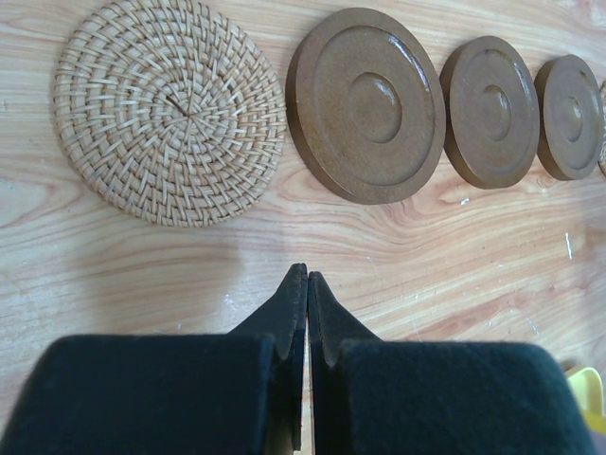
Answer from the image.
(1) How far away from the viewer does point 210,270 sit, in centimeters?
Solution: Roughly 17.4 cm.
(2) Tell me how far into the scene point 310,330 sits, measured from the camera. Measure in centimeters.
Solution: Point 310,330 sits about 8.7 cm away.
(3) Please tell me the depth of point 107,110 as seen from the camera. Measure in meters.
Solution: Estimated at 0.146 m.
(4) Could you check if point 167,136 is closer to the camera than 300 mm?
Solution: Yes
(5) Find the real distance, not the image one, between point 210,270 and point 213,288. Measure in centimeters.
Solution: Estimated: 0.9 cm.
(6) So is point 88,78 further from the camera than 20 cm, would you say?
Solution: No
